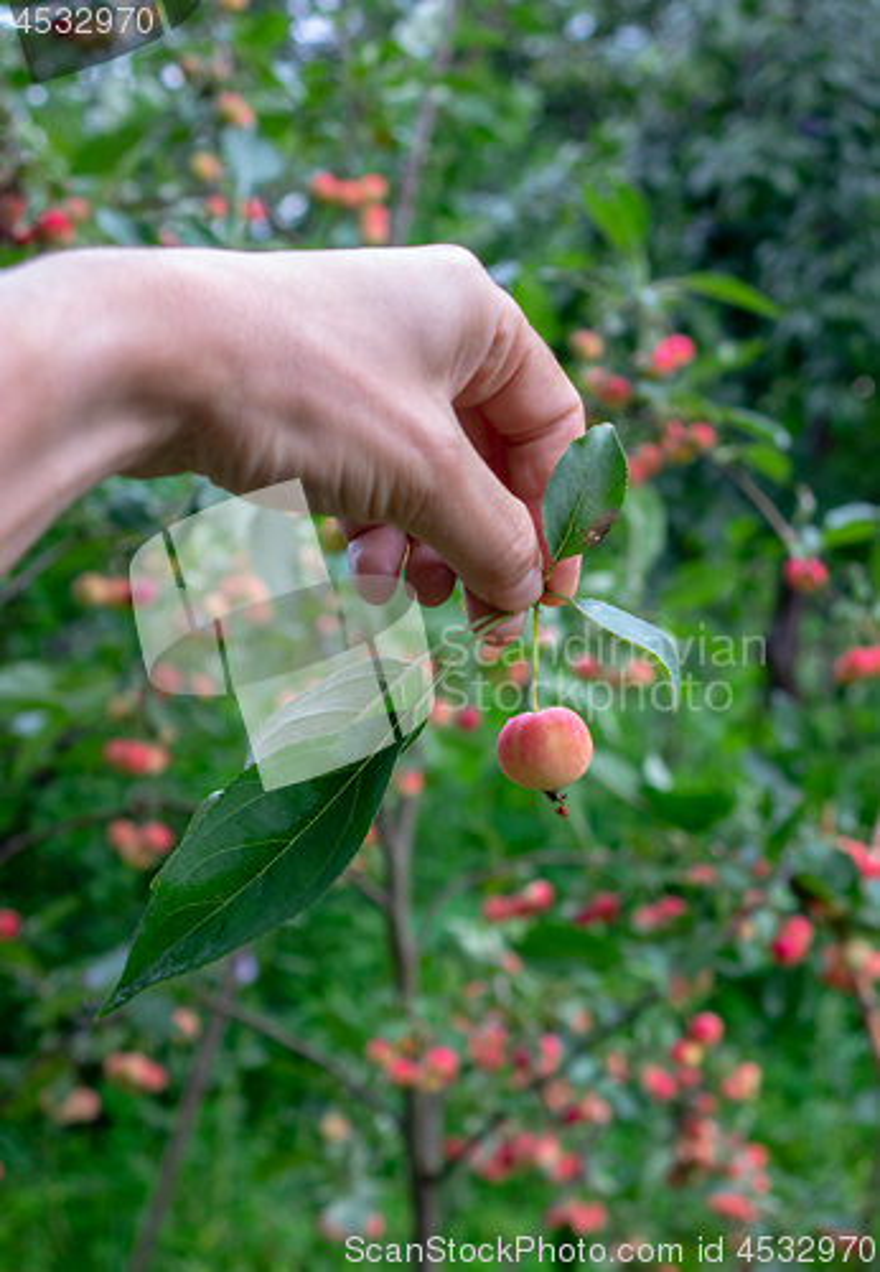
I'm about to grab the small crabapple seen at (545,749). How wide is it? 2.6 centimeters.
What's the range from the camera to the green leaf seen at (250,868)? 33.4 centimeters.
